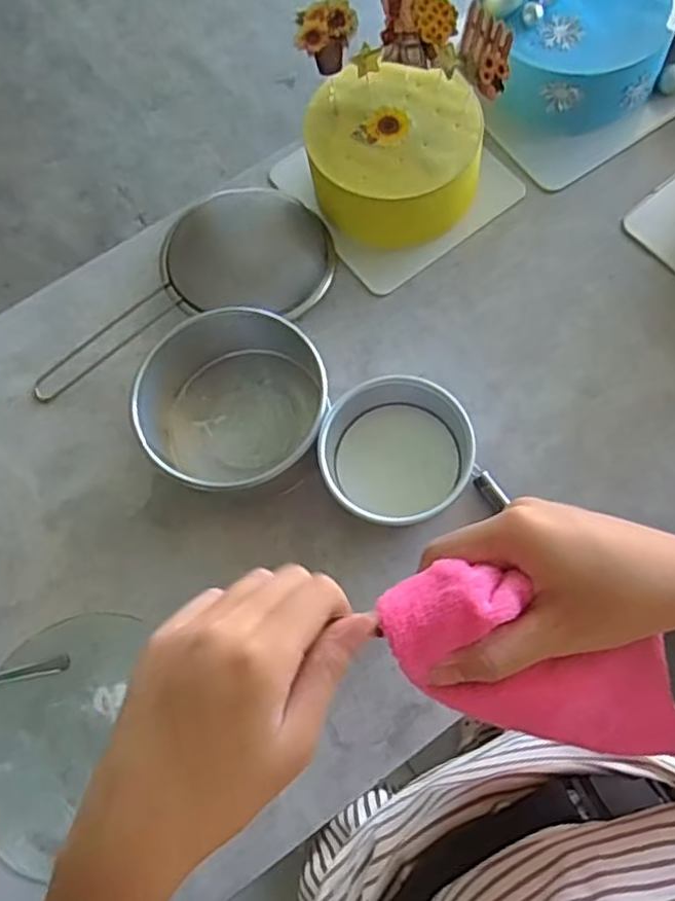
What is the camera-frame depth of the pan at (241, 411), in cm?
64.1
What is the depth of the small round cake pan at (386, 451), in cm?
63.4
